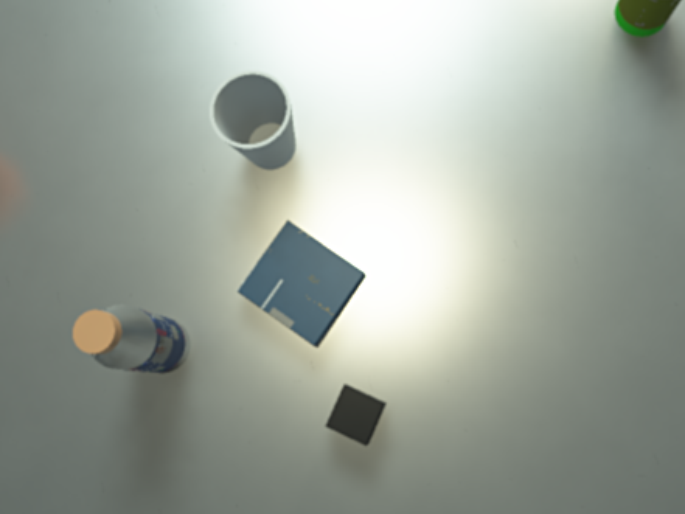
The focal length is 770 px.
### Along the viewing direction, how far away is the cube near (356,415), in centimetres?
62.2

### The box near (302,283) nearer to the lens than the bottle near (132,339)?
no

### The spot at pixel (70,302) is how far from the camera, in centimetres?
70.0

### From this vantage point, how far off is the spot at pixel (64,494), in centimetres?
67.0

